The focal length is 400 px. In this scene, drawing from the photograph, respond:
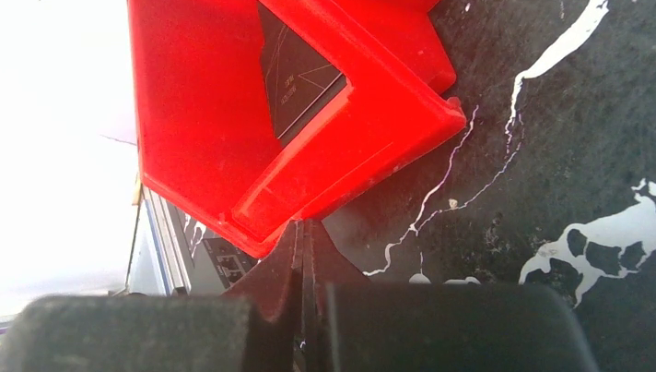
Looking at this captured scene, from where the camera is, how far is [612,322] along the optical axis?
9.8 centimetres

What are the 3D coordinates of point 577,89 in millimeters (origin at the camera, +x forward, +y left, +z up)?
(104, -64, 25)

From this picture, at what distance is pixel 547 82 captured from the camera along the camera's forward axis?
4.32 inches

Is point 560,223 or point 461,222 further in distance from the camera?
point 461,222

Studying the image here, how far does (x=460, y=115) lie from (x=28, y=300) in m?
0.706

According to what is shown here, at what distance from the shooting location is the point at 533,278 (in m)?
0.113

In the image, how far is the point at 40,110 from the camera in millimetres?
429

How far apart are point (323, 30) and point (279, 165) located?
55 millimetres

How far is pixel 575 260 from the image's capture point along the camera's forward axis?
0.104 m

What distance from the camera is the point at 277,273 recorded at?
9.2 centimetres

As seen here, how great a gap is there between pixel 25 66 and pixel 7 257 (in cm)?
28.4

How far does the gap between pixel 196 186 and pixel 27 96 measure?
1.230 ft

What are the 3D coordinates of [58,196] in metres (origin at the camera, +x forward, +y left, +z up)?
(0.505, 0.354, -0.013)

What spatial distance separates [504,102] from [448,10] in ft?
0.131

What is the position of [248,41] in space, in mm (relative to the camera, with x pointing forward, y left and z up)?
(231, 47, 85)

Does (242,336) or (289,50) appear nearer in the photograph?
(242,336)

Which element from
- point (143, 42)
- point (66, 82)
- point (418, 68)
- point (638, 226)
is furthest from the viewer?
point (66, 82)

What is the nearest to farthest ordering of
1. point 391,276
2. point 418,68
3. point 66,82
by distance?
point 418,68, point 391,276, point 66,82

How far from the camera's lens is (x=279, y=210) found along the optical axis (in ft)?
0.496

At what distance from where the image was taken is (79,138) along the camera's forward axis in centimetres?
47.2

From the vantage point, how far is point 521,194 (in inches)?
4.55

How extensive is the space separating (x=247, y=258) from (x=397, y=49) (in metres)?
0.182

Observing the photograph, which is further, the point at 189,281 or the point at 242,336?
the point at 189,281
